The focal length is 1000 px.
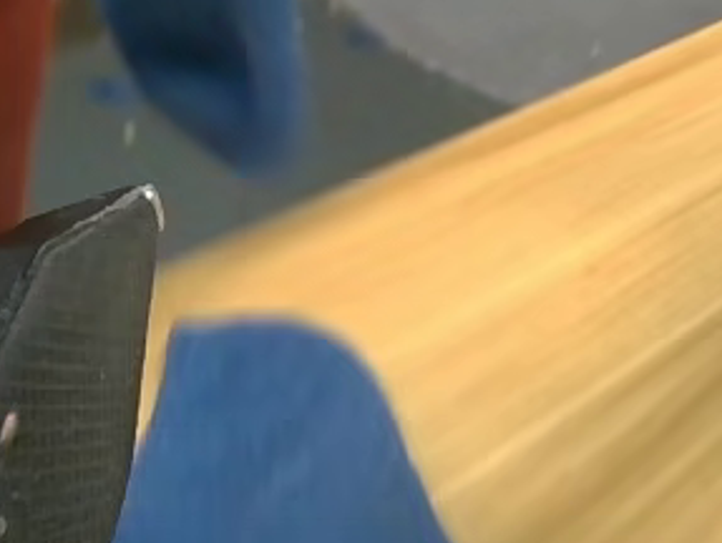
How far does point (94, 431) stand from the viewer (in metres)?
0.09

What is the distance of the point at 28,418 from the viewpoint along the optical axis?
2.88 inches

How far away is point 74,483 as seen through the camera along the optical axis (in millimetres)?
80

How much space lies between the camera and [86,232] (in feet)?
0.29

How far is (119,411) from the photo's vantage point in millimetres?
93

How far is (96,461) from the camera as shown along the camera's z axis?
86mm

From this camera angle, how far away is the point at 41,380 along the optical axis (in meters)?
0.07

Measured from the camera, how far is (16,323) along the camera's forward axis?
7.3 centimetres

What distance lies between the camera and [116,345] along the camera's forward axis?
0.09 metres
